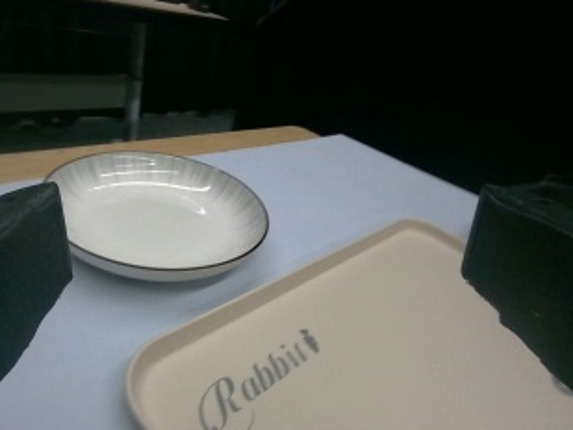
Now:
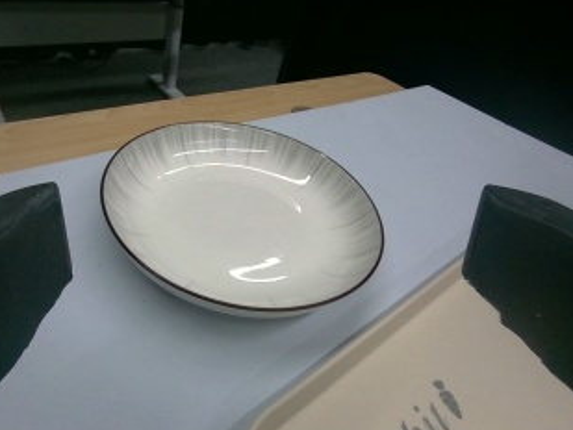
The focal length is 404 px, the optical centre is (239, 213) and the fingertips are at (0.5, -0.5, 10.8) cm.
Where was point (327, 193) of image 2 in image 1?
[233, 204]
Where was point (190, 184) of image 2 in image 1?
[116, 196]
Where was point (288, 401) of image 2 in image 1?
[177, 332]
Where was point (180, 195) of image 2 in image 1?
[109, 206]
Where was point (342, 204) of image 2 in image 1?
[243, 211]
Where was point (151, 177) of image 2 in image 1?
[83, 190]
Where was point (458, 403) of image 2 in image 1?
[317, 343]
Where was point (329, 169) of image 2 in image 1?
[233, 185]
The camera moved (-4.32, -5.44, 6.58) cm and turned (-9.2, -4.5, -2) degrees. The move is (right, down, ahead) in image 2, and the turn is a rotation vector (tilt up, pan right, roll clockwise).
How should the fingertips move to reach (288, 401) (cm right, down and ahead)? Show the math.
Same point in image 1: (177, 332)
Lens distortion: small
Without the rotation = (177, 332) rotated by (9.2, 4.5, 2) degrees = (208, 262)
Shift in y = 262 - 401 = -139 px
Pixels from centre = 262 - 213 = 49 px
Depth = (focal length * move down - pixels from centre * move ahead) / shift = (404 * (-5.44) - 49 * 6.58) / (-139) = (-2197.76 - 322.42) / (-139) = -2520.18 / (-139) = 18.1 cm
Right of the camera = (x - centre x) * depth / focal length = (288 - 239) * 18.1 / 404 = 2.2 cm
Down from the camera = (y - centre y) * depth / focal length = (401 - 213) * 18.1 / 404 = 8.4 cm
From the fingertips = (right, down, depth) - fingertips = (2.2, 8.4, 18.1) - (0.5, -0.5, 10.8) = (1.7, 8.9, 7.3) cm
Is that point where the fingertips would close? no
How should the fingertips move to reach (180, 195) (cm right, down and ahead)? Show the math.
Same point in image 1: (109, 206)
Lens distortion: small
Without the rotation = (109, 206) rotated by (9.2, 4.5, 2) degrees = (143, 137)
Shift in y = 137 - 195 = -58 px
Pixels from centre = 137 - 213 = -76 px
Depth = (focal length * move down - pixels from centre * move ahead) / shift = (404 * (-5.44) - (-76) * 6.58) / (-58) = (-2197.76 - (-500.08)) / (-58) = -1697.68 / (-58) = 29.3 cm
Right of the camera = (x - centre x) * depth / focal length = (180 - 239) * 29.3 / 404 = -4.3 cm
Down from the camera = (y - centre y) * depth / focal length = (195 - 213) * 29.3 / 404 = -1.3 cm
From the fingertips = (right, down, depth) - fingertips = (-4.3, -1.3, 29.3) - (0.5, -0.5, 10.8) = (-4.8, -0.8, 18.5) cm
Is that point where the fingertips would close? no
